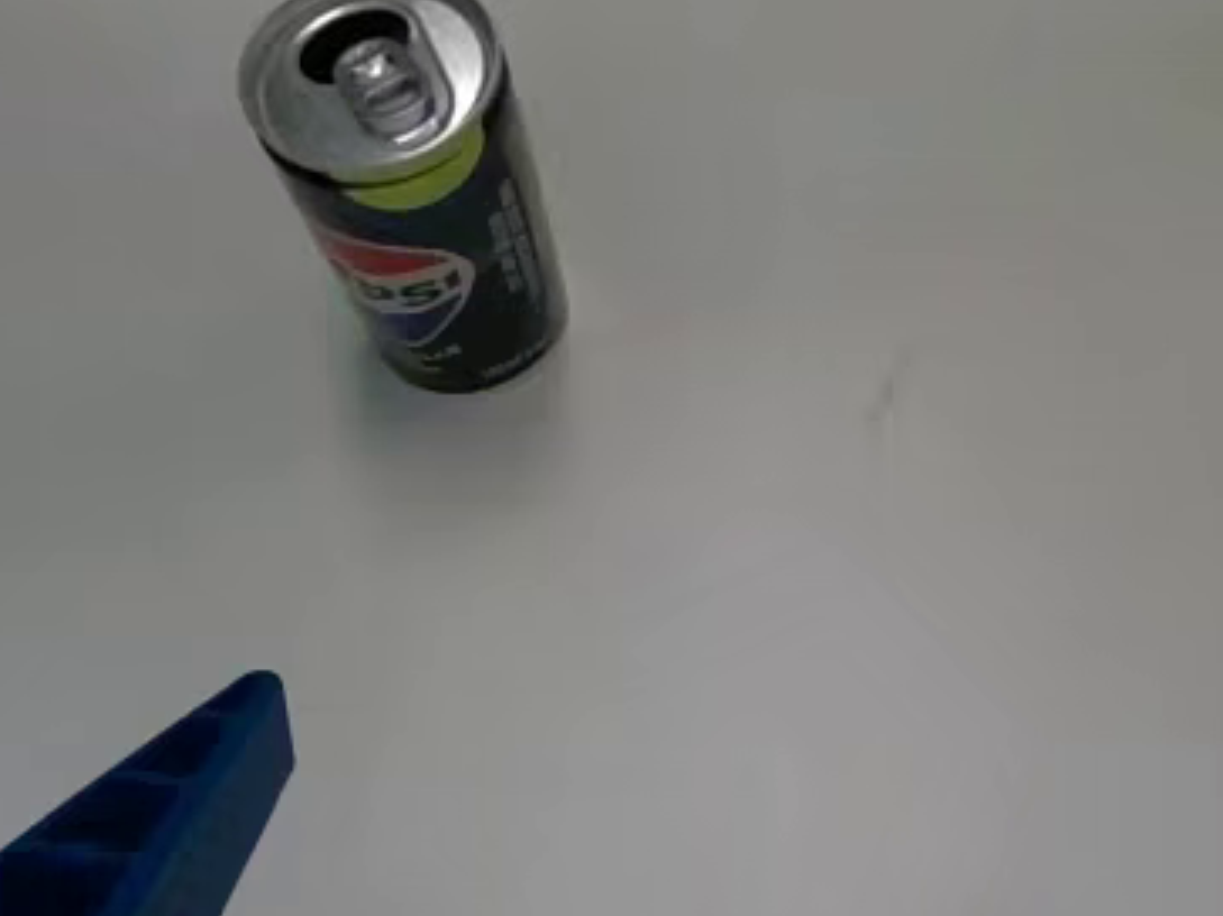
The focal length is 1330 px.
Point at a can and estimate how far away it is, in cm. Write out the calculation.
Position in the image: (399, 129)
Endpoints: (312, 231), (520, 127)
Span in pixels = √((520 - 312)² + (231 - 127)²) = 233 px
True span ≈ 4.8 cm
Distance from the camera = focal length × true span / span in pixels = 1330 × 4.8 / 233 = 27.4 cm
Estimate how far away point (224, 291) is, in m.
0.346
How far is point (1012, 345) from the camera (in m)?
0.349
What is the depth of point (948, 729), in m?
0.301
